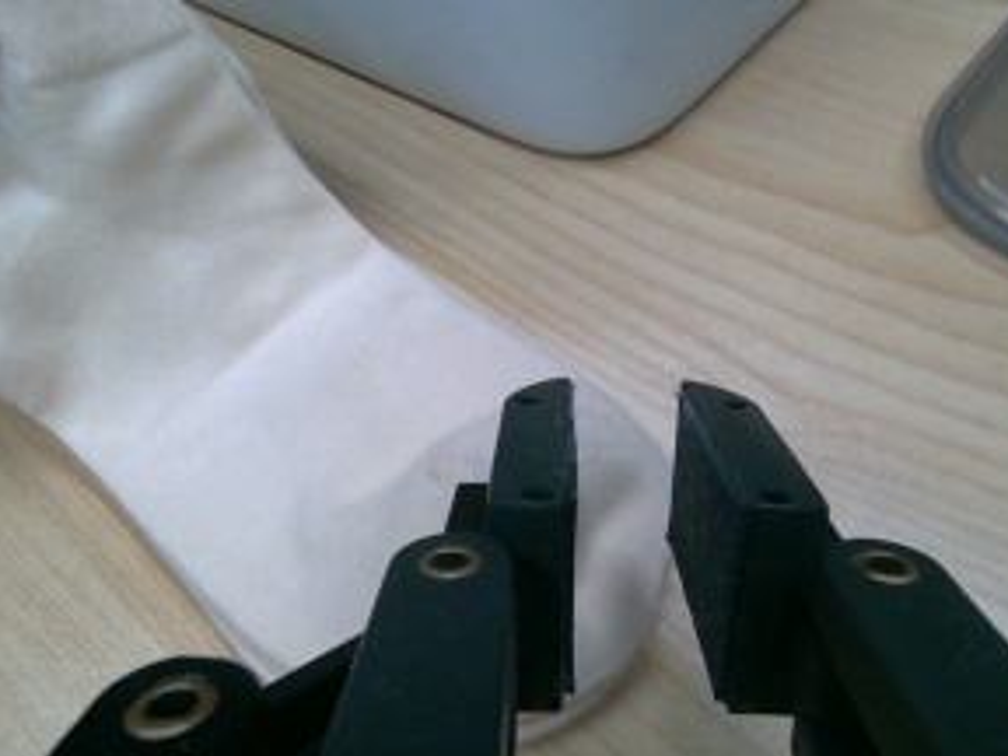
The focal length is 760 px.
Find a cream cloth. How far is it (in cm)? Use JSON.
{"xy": [113, 264], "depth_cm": 15.3}
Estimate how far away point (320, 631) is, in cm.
12.1
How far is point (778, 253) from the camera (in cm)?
17.1
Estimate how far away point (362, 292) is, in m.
0.165
